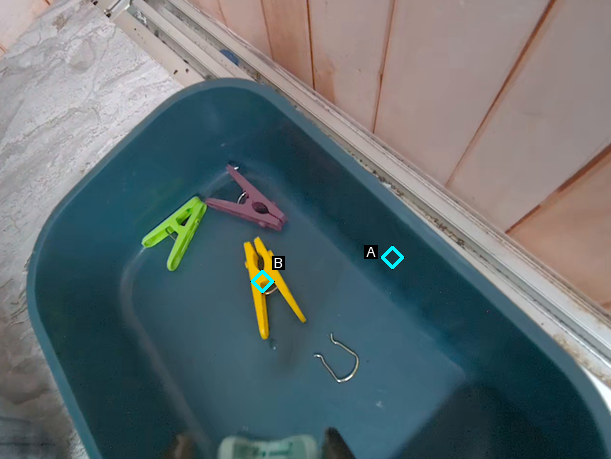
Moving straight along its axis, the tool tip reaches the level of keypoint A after 8.5 cm.
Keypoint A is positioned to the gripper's right.
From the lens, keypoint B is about 19.7 cm away.
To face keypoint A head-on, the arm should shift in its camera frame up.
